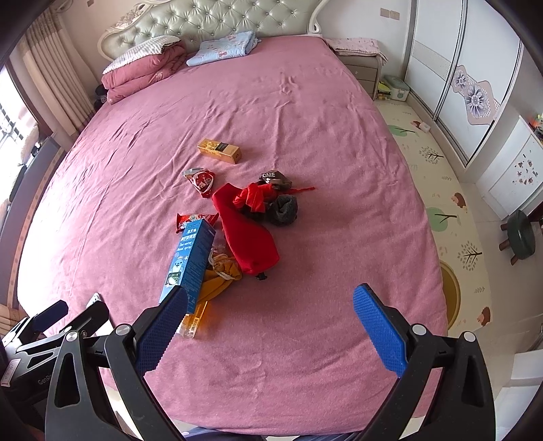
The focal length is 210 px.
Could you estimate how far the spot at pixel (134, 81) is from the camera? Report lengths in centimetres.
101.0 cm
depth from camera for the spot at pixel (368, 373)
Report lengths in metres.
0.261 m
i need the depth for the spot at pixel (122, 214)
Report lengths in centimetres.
50.8 cm
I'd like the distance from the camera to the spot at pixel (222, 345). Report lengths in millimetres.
329 mm
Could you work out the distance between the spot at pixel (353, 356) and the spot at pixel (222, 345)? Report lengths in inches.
9.2 in
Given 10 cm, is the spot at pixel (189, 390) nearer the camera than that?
No
